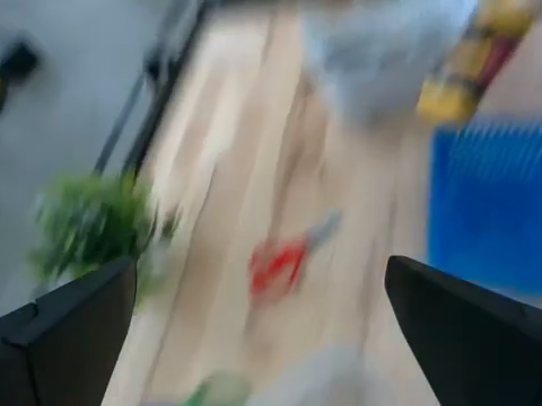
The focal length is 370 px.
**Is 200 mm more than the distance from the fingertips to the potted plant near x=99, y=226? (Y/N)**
N

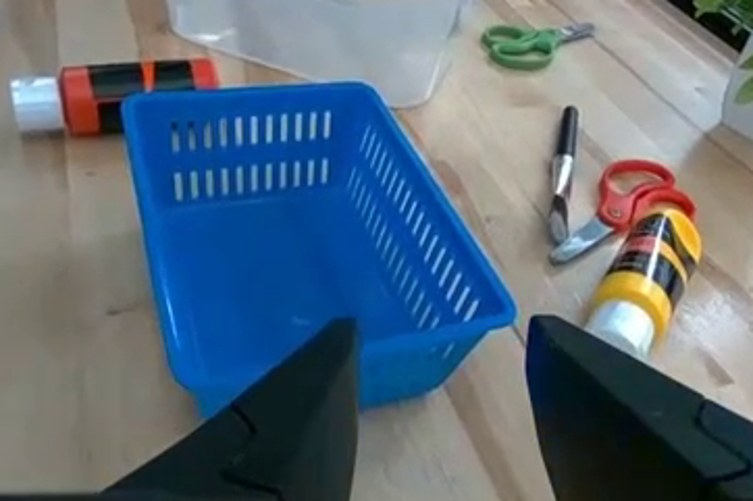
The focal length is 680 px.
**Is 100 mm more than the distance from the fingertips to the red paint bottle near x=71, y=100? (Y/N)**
N

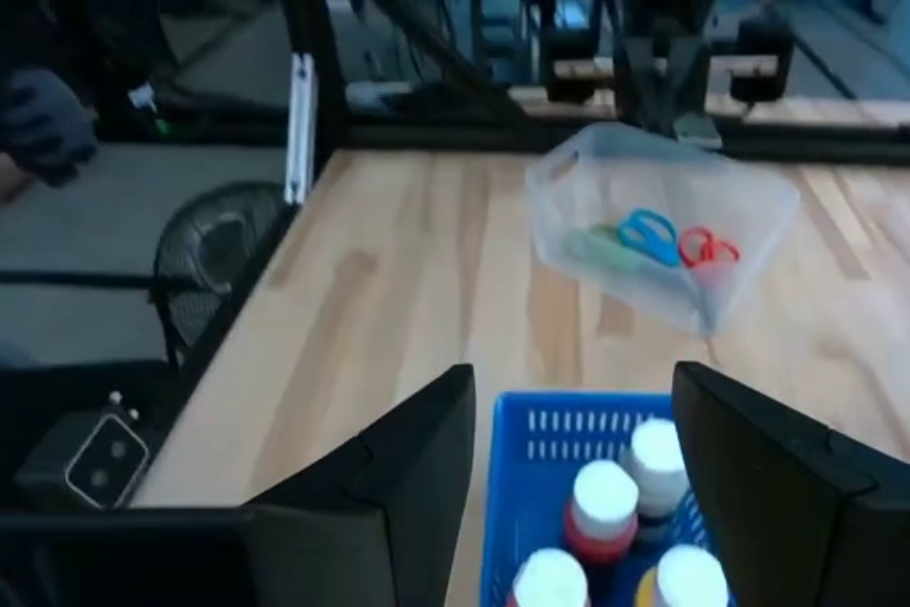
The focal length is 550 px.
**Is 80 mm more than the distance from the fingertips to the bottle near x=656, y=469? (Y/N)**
N

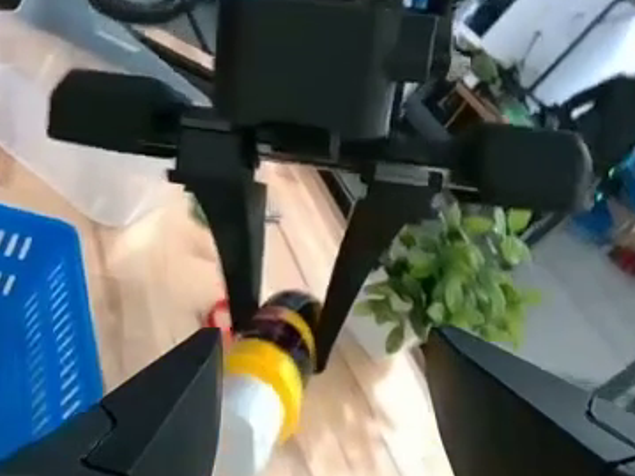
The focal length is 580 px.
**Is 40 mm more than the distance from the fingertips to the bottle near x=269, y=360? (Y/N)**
N

